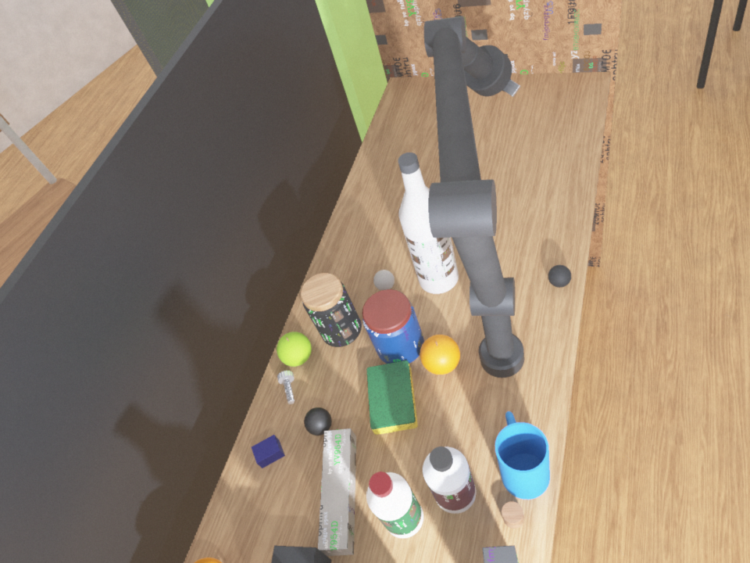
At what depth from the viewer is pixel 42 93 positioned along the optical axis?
10.870 feet

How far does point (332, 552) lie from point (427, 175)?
0.78 m

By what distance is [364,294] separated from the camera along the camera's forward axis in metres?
1.17

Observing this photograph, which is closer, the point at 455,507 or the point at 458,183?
the point at 458,183

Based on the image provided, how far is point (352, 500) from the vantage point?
3.038ft

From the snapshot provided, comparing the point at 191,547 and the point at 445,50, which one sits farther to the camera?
the point at 191,547

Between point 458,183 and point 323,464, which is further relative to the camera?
point 323,464

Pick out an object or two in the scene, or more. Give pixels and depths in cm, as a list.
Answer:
- sponge [391,397]: 99.7 cm
- ball [383,280]: 113.6 cm

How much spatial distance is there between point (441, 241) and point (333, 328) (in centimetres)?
23.9

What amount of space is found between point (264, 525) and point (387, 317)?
1.237ft

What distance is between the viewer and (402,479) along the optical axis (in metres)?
0.83

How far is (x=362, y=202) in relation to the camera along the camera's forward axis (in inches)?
52.12

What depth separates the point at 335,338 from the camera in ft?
3.55

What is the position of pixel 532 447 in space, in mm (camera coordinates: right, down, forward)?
(229, 242, 888)

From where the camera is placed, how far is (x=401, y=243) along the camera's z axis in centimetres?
122.7

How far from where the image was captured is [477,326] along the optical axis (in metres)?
1.07

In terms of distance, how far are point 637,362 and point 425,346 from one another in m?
0.99

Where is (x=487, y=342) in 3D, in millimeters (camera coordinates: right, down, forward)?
(177, 95, 955)
